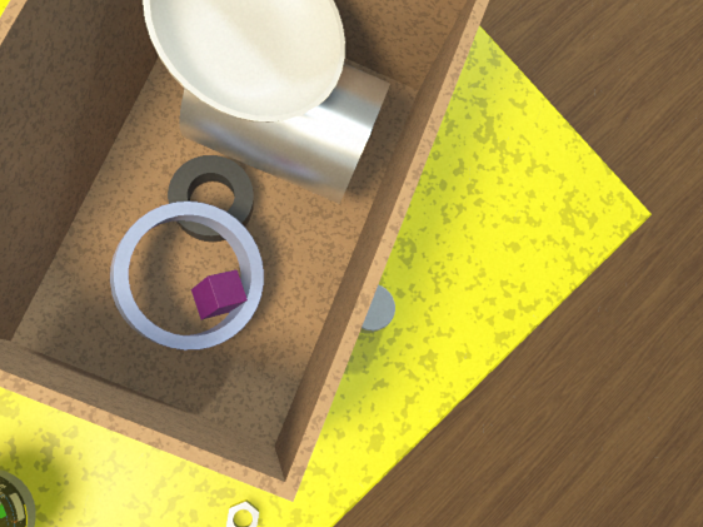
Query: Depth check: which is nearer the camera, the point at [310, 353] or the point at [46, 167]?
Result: When the point at [310, 353] and the point at [46, 167] are compared by distance to the camera, the closer is the point at [46, 167].
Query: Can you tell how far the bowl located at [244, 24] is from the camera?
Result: The range from the camera to the bowl located at [244, 24] is 35.1 cm.
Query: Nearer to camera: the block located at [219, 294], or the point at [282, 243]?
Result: Measured from the camera, the closer of the block located at [219, 294] and the point at [282, 243] is the block located at [219, 294].
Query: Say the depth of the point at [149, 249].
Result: From the look of it, the point at [149, 249] is 42.7 cm from the camera.
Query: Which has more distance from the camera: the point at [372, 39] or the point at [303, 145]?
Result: In this photo, of the point at [303, 145] and the point at [372, 39], the more distant one is the point at [372, 39].
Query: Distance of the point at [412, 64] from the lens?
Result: The range from the camera to the point at [412, 64] is 45.4 cm.
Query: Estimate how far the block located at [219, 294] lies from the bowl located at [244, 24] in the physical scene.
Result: The Euclidean distance from the bowl located at [244, 24] to the block located at [219, 294] measures 16.0 cm.
